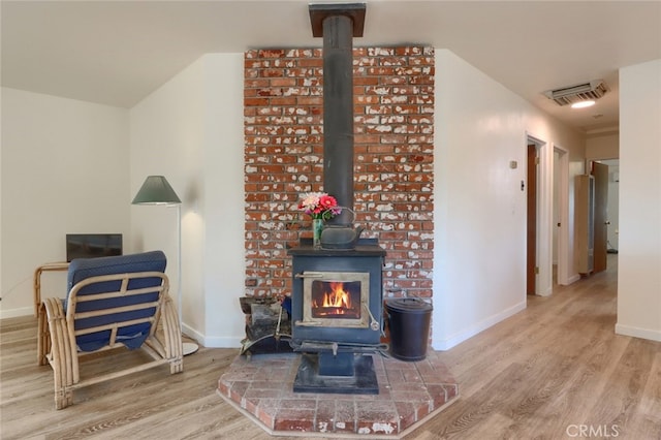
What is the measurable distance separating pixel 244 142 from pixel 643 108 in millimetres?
3539

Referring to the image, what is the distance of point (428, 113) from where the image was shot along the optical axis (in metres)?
2.69

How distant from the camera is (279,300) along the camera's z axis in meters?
2.63

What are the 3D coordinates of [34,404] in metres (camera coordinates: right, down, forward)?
(-1.77, 1.10, 2.00)

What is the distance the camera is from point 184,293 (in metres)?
3.19

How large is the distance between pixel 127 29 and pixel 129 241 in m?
2.68

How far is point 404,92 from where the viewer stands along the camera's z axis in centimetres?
269

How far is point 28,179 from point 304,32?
3493 millimetres

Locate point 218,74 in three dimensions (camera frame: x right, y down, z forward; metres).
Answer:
(-0.94, -1.22, 2.79)

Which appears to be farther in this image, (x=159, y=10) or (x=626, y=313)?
(x=626, y=313)

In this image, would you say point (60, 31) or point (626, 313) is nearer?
point (60, 31)

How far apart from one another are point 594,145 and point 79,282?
7032 millimetres

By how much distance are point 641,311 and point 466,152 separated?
215cm

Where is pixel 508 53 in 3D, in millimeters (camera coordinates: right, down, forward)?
(1475, -1381, 2760)

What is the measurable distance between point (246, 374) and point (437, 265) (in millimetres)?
1651

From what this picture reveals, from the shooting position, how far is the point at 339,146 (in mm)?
2102

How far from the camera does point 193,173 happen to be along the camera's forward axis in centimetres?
297

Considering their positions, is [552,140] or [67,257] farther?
[552,140]

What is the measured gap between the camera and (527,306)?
13.0ft

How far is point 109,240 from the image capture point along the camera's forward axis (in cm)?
372

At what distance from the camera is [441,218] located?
2.72 m

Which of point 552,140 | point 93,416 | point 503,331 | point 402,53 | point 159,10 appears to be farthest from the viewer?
point 552,140

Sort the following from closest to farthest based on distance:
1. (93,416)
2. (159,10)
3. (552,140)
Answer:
1. (93,416)
2. (159,10)
3. (552,140)
